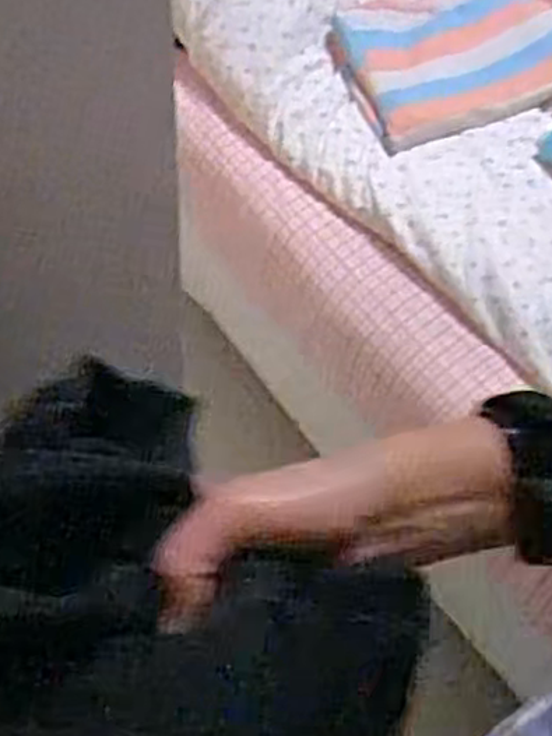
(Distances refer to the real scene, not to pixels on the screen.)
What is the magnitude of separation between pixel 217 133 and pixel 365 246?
244mm

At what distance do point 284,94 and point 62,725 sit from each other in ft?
2.881

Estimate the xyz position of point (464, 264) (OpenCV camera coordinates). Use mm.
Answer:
(204, -112, 1076)

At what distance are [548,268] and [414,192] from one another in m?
0.178

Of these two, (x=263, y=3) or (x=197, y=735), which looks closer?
(x=197, y=735)

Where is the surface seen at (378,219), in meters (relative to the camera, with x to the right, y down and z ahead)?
(0.116, -0.169, 1.131)

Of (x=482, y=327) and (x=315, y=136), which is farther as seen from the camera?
(x=315, y=136)

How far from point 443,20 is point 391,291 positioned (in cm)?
41.6

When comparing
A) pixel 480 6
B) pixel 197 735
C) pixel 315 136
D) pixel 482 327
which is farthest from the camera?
pixel 480 6

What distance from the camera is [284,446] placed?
112.0 centimetres

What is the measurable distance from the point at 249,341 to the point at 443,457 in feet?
2.425

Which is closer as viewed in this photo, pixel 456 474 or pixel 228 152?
pixel 456 474

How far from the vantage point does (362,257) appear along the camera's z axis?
3.704ft

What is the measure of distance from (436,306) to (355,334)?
0.315 feet

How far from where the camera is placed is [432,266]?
1.087 m

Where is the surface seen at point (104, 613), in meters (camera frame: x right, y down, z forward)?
(-0.086, 0.123, 0.515)

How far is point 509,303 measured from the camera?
1.061 m

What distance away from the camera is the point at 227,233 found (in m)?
1.165

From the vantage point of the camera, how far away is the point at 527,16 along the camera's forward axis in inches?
51.35

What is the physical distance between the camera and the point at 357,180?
1.149m

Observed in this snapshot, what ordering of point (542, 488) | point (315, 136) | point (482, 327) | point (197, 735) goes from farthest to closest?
point (315, 136)
point (482, 327)
point (197, 735)
point (542, 488)

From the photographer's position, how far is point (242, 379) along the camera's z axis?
1.129 metres

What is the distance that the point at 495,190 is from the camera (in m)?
1.132
